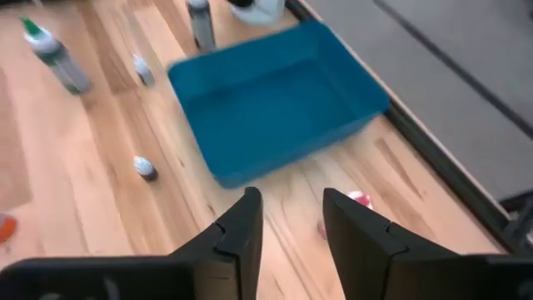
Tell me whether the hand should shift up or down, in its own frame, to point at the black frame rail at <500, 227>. Down.
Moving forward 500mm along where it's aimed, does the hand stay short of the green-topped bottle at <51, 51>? no
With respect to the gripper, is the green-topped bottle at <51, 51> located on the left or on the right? Left.
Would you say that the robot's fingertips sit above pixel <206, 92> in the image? No.
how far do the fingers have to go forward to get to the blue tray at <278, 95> Approx. 0.346m.
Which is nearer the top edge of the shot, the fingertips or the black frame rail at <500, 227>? The fingertips.
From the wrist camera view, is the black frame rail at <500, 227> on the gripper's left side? no
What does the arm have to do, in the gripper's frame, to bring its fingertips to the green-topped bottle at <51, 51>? Left by 0.293m; up by 0.056m; forward by 0.275m.
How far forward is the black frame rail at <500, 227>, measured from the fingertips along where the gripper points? 0.192m.
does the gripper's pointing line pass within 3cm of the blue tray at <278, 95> yes
